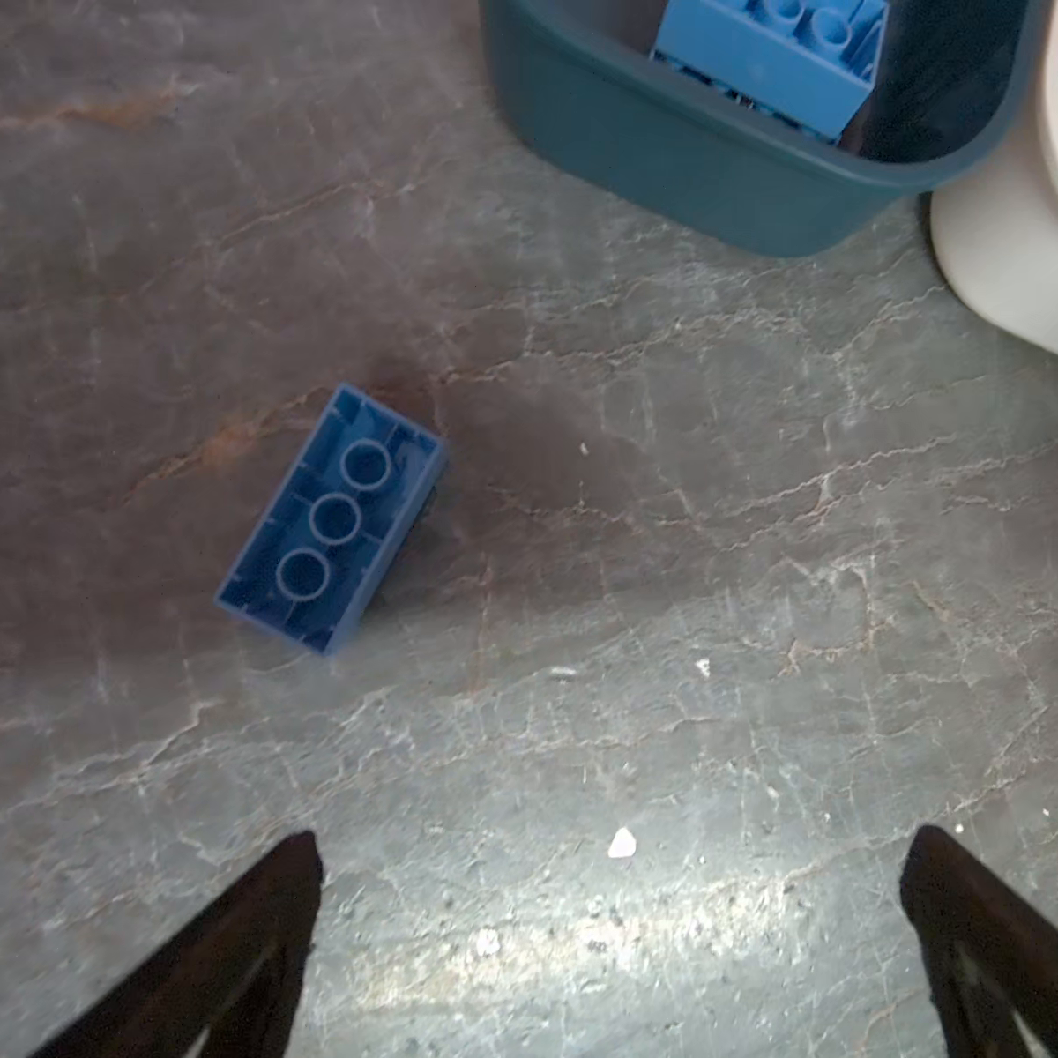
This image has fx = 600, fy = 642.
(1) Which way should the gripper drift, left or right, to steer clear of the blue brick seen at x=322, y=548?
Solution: right
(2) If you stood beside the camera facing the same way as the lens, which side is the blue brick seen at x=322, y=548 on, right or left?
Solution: left
